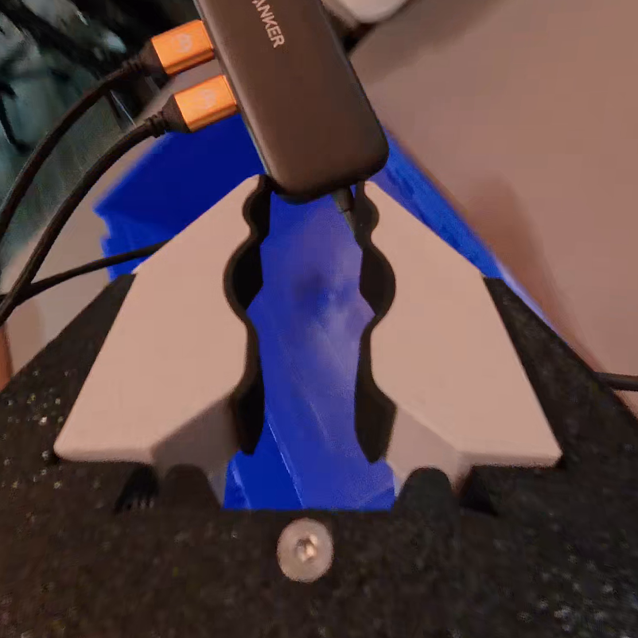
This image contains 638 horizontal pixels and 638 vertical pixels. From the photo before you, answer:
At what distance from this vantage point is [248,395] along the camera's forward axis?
0.076 m

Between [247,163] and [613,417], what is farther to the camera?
[247,163]

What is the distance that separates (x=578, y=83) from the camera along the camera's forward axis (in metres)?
0.291

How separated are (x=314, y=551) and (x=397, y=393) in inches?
1.02

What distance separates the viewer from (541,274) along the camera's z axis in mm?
291

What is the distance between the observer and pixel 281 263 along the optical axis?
0.386m

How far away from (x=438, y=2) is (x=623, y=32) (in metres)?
0.145

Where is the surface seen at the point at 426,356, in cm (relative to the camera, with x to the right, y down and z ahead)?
(1.8, 0.5, 8.1)

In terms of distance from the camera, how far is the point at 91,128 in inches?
74.06

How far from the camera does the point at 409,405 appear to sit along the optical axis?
73mm

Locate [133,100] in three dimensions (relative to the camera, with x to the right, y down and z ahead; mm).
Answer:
(-761, -896, 1738)

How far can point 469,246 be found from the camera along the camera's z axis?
0.217 meters

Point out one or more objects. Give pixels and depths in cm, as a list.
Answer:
- dark hub [271, 34]: 13.5 cm

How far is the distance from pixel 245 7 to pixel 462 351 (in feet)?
0.420

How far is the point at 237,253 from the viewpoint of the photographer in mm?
100

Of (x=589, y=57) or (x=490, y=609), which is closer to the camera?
(x=490, y=609)

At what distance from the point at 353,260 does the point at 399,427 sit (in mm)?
289
